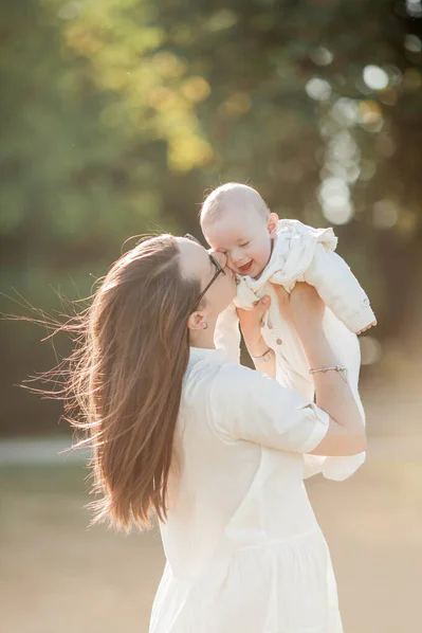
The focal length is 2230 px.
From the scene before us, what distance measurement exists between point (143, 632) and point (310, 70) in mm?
23605

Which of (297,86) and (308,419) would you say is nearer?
(308,419)

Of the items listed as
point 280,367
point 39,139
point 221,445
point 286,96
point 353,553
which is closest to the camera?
point 221,445

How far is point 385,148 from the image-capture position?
1430 inches

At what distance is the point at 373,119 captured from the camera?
3503 cm

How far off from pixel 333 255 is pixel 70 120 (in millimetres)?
19839

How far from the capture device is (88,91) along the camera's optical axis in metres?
25.8

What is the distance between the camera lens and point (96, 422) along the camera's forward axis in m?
4.57

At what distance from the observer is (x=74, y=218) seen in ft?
82.1

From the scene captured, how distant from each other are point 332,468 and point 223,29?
27.5 metres

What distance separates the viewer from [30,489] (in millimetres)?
18782

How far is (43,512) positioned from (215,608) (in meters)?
12.4

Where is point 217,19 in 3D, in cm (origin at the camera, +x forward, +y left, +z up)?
(3241, -9, 432)

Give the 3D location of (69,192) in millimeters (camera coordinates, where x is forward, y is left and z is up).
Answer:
(24844, 1582, 1387)

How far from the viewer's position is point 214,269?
4664mm

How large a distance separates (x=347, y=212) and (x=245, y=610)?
3083 cm

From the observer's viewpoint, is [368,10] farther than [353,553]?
Yes

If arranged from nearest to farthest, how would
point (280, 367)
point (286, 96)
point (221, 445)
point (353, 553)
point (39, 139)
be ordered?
point (221, 445)
point (280, 367)
point (353, 553)
point (39, 139)
point (286, 96)

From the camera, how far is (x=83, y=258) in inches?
1001

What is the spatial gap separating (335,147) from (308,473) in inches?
1161

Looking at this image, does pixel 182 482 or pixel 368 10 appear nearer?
pixel 182 482

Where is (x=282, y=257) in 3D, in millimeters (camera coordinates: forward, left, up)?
(5500, -178, 145)

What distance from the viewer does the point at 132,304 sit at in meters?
4.47
